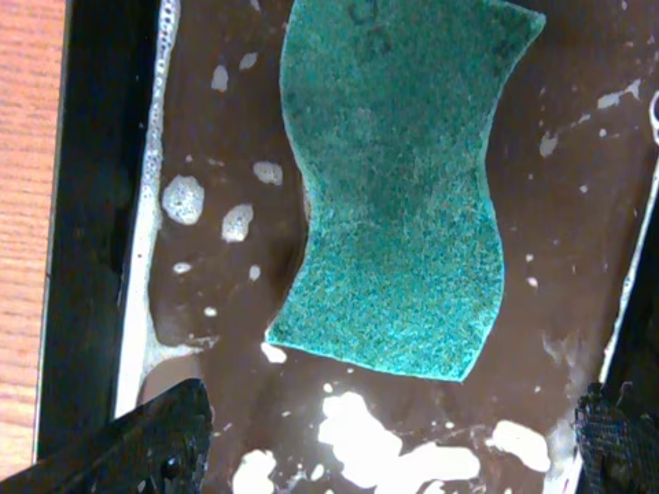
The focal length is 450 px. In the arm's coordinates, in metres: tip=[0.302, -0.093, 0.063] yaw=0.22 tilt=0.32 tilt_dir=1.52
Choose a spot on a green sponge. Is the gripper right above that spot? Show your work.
Green sponge: at (398, 63)
Going straight down, the gripper lands at: (375, 316)
Offset right in the image ≈ 0.007 m
Offset up in the image ≈ 0.086 m
Image right, in the arm's axes = (cos(yaw), sin(yaw)) = (cos(0.22), sin(0.22)) = (0.976, 0.218)
Image up, in the arm's axes = (-sin(yaw), cos(yaw)) = (-0.218, 0.976)
Move = offset right * image right + offset up * image up = 0.007 * (0.976, 0.218) + 0.086 * (-0.218, 0.976) = (-0.012, 0.085) m
Goal = tip + move = (0.302, -0.093) + (-0.012, 0.085) = (0.290, -0.008) m
Distance to move = sqrt((-0.012)^2 + 0.085^2) = 0.086 m
Lined up (within 0.02 m)? 0.086 >= 0.02, so no
